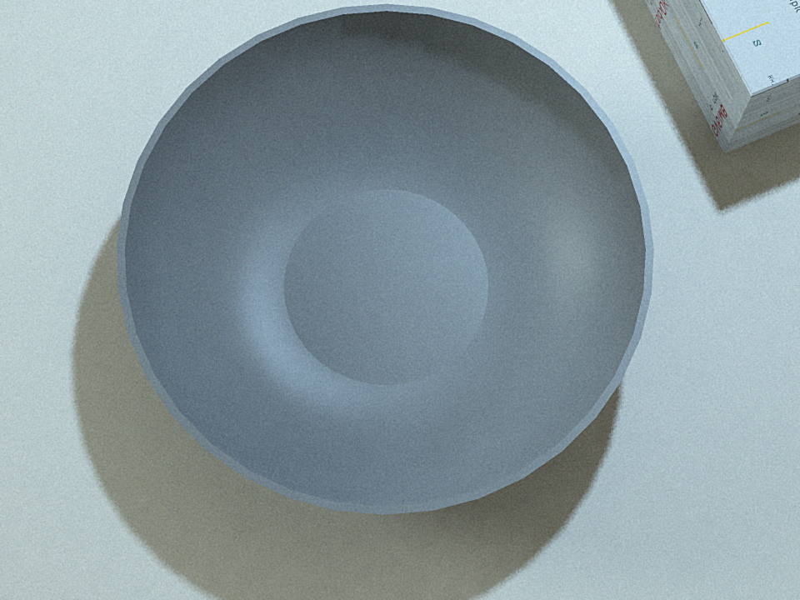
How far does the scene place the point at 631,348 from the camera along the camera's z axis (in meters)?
0.647

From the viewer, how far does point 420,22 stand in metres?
0.690

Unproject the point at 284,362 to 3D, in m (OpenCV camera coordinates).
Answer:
(-0.045, 0.024, 0.692)

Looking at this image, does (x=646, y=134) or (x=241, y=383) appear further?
(x=646, y=134)

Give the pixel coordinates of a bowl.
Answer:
[385, 259]

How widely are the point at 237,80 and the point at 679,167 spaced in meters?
0.180

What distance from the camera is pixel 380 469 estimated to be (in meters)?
0.666

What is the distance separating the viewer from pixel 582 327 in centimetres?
68.0

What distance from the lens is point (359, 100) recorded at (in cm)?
71.1

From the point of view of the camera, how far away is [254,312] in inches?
27.47

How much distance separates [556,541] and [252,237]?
6.58 inches

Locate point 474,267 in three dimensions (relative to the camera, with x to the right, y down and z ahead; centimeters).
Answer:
(2.9, -1.3, 70.4)

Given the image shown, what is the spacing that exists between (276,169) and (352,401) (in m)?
0.098

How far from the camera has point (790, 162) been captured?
2.367 ft

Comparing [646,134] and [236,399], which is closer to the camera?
[236,399]

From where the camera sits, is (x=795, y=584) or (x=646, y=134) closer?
(x=795, y=584)

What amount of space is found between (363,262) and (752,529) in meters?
0.182

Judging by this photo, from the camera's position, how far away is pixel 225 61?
680 millimetres
